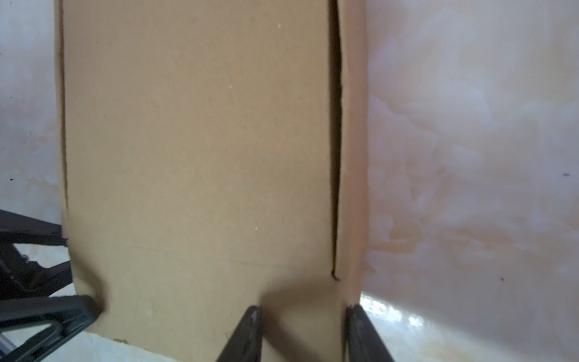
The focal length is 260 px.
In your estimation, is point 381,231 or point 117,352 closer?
point 381,231

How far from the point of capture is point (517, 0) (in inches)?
3.89

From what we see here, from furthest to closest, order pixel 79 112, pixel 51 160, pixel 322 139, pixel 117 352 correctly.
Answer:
1. pixel 51 160
2. pixel 117 352
3. pixel 79 112
4. pixel 322 139

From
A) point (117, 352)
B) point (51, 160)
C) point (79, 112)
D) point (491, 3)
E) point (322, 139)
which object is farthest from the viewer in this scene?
point (51, 160)

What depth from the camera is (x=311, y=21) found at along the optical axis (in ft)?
0.27

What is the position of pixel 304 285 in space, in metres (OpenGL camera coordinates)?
(0.005, -0.032, -0.088)

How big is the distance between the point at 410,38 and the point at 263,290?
12.0cm

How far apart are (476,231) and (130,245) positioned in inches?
6.01

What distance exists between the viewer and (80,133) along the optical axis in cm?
13.0

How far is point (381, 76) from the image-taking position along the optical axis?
12.3 centimetres

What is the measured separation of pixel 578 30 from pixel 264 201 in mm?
134

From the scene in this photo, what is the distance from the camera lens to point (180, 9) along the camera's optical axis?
0.10 meters

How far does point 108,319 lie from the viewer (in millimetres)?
135

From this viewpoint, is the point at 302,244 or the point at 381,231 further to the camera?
the point at 381,231

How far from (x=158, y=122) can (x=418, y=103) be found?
0.11m

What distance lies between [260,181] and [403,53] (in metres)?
0.09

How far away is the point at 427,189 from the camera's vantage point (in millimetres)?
117

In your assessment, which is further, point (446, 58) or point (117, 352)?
point (117, 352)

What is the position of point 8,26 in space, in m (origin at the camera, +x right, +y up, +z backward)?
(-0.267, 0.139, -0.260)

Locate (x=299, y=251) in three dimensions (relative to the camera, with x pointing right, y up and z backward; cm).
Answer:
(0.4, -2.2, -8.8)

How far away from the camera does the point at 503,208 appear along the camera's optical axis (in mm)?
105

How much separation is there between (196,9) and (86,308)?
0.446ft

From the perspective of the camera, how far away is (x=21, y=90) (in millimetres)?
256
